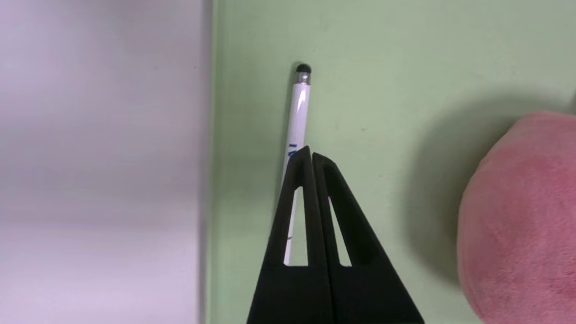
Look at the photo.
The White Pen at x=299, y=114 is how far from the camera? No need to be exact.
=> The depth of the White Pen at x=299, y=114 is 7 in.
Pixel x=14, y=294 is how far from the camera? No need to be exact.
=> The depth of pixel x=14, y=294 is 8 in.
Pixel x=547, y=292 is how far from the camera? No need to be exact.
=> The depth of pixel x=547, y=292 is 5 in.
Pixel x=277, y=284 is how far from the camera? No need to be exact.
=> The depth of pixel x=277, y=284 is 3 in.
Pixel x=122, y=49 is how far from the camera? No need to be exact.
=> The depth of pixel x=122, y=49 is 7 in.
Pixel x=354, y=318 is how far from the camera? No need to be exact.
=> The depth of pixel x=354, y=318 is 3 in.
